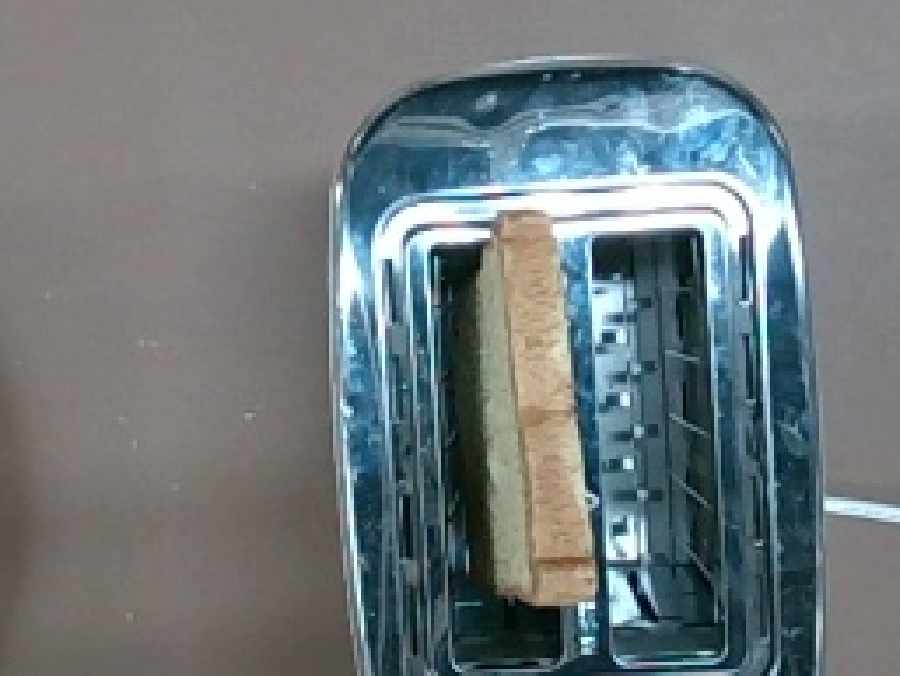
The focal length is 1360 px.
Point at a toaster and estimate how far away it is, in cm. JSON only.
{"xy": [583, 141], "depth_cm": 42.9}
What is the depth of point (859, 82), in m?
0.599
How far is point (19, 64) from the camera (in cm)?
62.8
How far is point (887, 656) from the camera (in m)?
0.604
